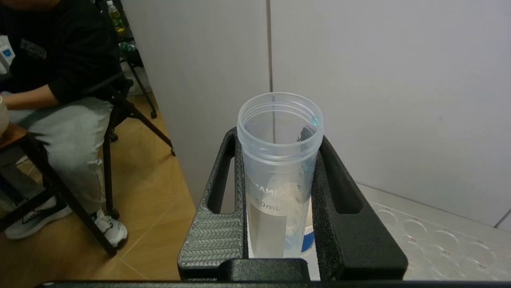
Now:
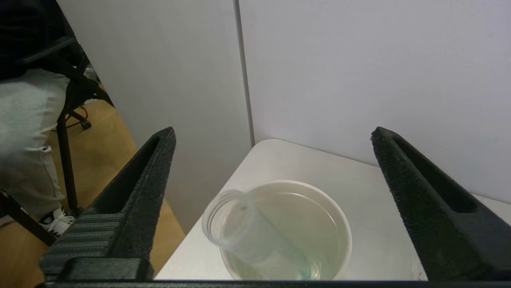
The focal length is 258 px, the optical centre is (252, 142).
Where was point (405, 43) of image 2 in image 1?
[356, 118]
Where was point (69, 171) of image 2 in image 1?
[108, 179]
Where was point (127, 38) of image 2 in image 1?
[189, 92]
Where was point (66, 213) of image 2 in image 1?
[105, 213]
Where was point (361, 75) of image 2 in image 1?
[336, 130]
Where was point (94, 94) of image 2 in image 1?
[131, 114]
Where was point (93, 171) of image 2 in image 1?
[122, 180]
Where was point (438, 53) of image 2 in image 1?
[371, 124]
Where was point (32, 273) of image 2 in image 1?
[79, 264]
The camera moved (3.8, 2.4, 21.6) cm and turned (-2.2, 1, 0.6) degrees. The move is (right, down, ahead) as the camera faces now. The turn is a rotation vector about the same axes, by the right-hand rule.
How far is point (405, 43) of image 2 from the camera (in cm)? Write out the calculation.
Same point in image 1: (356, 118)
Lens distortion: small
With the camera's turn undone = (356, 118) rotated by (2.2, -1, -0.6) degrees = (351, 107)
Disparity in y = 107 - 43 = 64 px
Pixels from centre = 107 - 142 = -35 px
Depth = (focal length × move down - pixels from centre × move ahead) / disparity = (258 × 2.4 - (-35) × 21.6) / 64 = (619.2 - (-756)) / 64 = 1375.2 / 64 = 21.5 cm
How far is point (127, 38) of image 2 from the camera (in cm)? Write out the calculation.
Same point in image 1: (189, 92)
Lens distortion: small
With the camera's turn undone = (189, 92) rotated by (2.2, -1, -0.6) degrees = (183, 82)
Disparity in x = 183 - 127 = 56 px
Pixels from centre = 183 - 252 = -69 px
Depth = (focal length × move right - pixels from centre × move ahead) / disparity = (258 × 3.8 - (-69) × 21.6) / 56 = (980.4 - (-1490.4)) / 56 = 2470.8 / 56 = 44.1 cm
